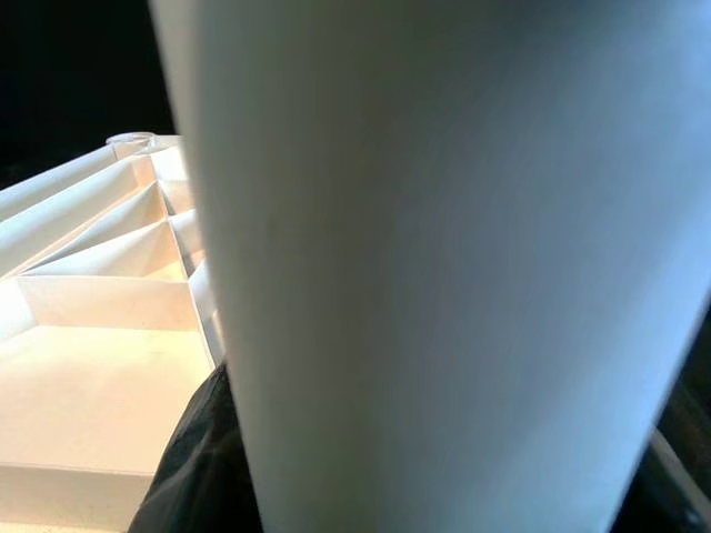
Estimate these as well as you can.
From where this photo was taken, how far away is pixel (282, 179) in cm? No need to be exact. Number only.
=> 5
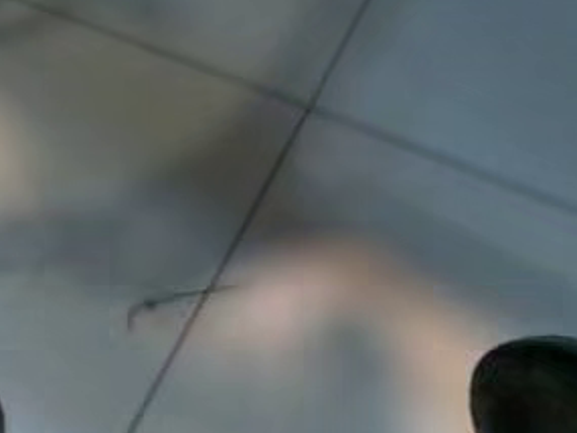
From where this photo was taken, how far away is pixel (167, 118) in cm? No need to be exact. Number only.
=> 84
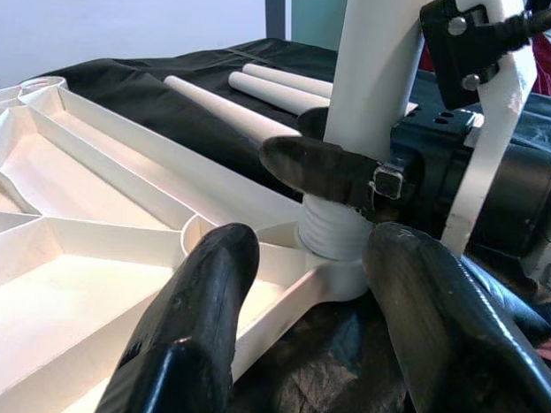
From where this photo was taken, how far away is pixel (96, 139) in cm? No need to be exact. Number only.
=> 36
